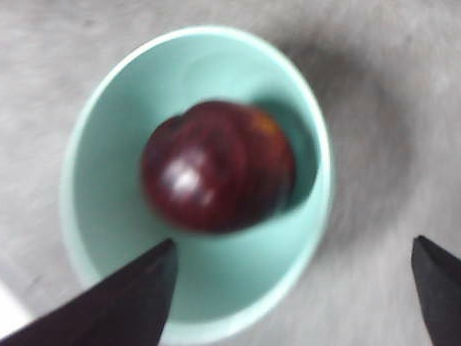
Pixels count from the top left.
**Question:** I'm about to grab the plum. How wide is it? A rough figure will do. Spell it out.
**Answer:** six centimetres

**Question:** Find the distance between the plum and the camera. A rough figure will do. Spell it out.
**Answer:** seventeen centimetres

